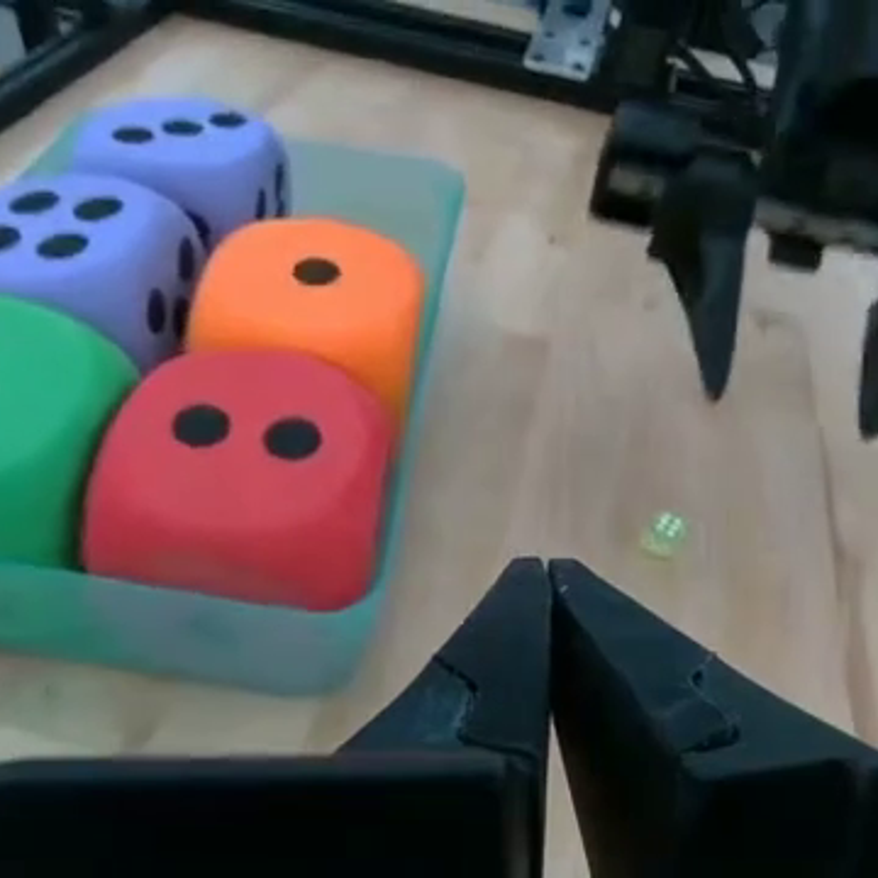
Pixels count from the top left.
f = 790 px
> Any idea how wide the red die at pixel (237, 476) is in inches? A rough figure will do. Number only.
3
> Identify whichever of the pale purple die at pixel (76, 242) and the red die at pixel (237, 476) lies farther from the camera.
pale purple die
